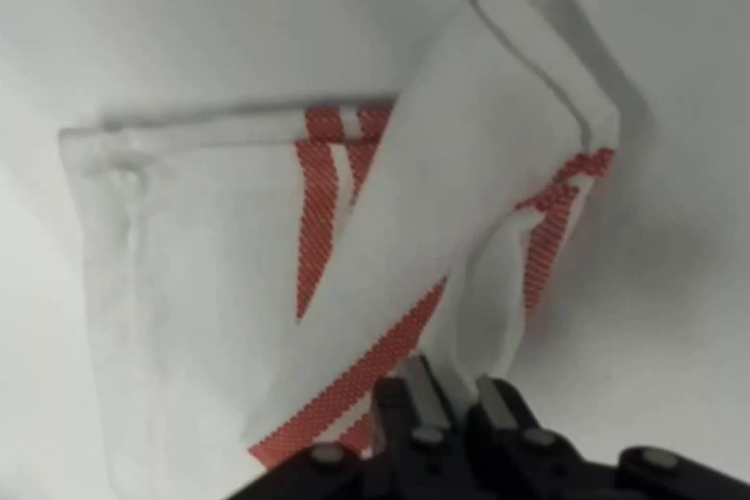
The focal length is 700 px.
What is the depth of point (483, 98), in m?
0.176
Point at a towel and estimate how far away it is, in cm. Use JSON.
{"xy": [327, 238], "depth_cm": 20.7}
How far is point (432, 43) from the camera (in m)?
0.182
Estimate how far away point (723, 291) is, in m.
0.191
